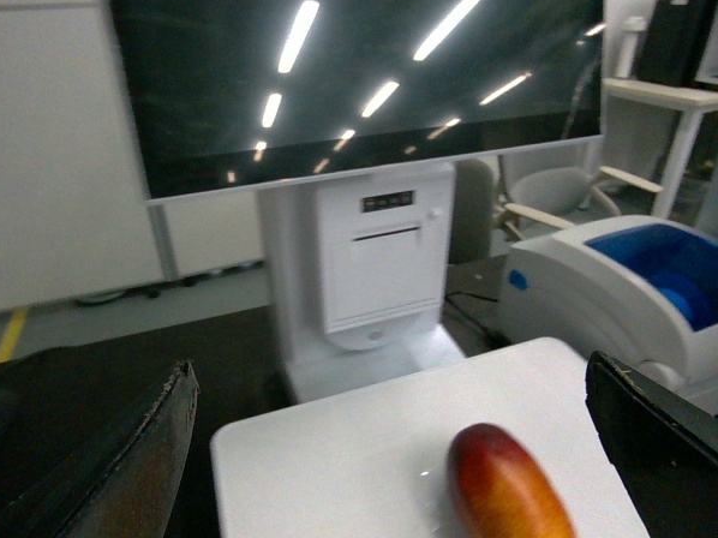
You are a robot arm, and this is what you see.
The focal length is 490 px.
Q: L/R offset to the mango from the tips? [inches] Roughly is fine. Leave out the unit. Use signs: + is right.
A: 4
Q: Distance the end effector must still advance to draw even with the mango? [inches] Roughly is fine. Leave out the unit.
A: 4
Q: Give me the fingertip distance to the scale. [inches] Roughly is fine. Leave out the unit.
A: 14
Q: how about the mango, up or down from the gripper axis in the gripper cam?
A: down
